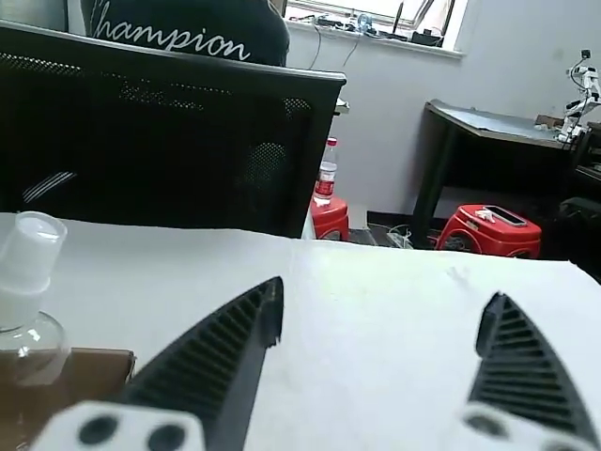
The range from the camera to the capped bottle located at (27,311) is 17.0 cm.
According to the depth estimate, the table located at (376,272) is 46.2 cm from the camera.
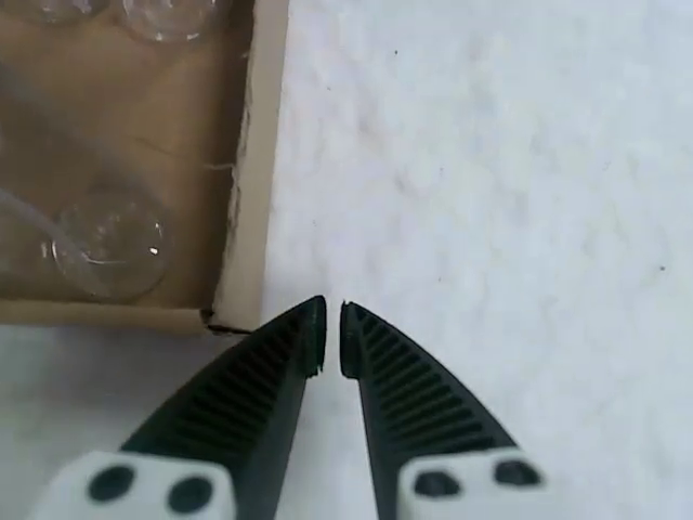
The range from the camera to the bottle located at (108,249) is 16.1 cm.
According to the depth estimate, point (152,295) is 15.7 cm from the camera.
